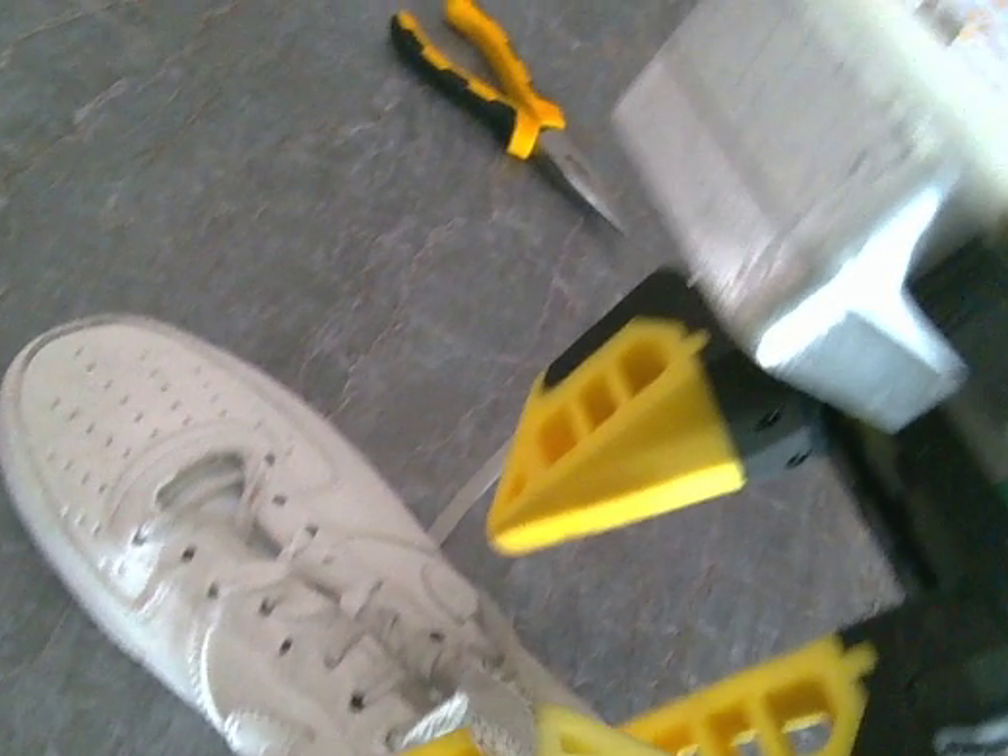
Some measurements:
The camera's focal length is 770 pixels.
Compared with panning right, does panning the camera left carry more or less chance of the shoe blocking the middle of the view?

more

If this photo were rotated 180 degrees, would the shoe end up right of centre?

yes

